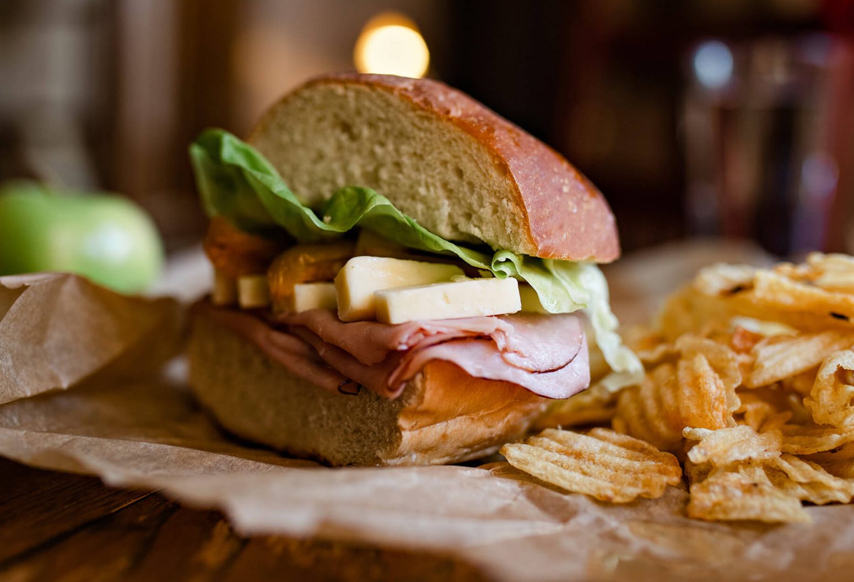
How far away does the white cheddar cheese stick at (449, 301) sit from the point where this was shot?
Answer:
26.5 centimeters
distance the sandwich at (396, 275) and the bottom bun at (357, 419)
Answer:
3.8 centimeters
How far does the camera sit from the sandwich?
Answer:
27.4 centimeters
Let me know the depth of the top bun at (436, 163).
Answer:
28.8 centimeters
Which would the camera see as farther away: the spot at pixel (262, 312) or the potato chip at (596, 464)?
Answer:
The spot at pixel (262, 312)
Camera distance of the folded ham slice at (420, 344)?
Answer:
25.6 centimeters
